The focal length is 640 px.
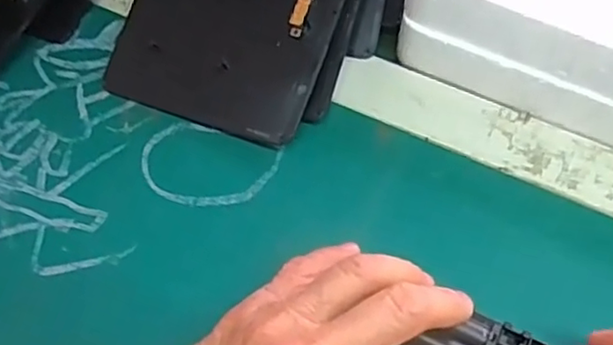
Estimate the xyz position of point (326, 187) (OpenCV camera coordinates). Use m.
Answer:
(0.010, 0.008, 0.312)

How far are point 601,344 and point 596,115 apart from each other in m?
0.129

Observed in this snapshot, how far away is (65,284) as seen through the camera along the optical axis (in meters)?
0.286

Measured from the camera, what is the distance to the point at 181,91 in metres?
0.334

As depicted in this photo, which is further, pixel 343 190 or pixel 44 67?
pixel 44 67

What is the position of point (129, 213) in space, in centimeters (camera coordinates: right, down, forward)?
(-8.4, 2.0, 30.2)

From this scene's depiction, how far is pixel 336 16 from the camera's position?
1.071 feet

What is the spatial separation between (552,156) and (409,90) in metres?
0.081

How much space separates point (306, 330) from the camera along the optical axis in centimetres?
22.1

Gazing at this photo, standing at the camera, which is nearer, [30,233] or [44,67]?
[30,233]

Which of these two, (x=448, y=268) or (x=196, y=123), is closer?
(x=448, y=268)

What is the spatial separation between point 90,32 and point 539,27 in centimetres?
23.8

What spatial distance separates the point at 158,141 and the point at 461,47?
161 millimetres

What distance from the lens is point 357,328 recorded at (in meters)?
0.219

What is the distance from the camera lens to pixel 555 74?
1.033 ft

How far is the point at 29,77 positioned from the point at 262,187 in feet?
0.476

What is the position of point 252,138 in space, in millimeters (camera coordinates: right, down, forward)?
(-27, -16, 321)

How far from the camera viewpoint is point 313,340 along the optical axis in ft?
0.707

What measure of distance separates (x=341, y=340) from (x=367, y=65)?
7.07 inches

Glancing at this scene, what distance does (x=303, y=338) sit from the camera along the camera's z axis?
0.217 meters

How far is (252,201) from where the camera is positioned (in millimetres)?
308
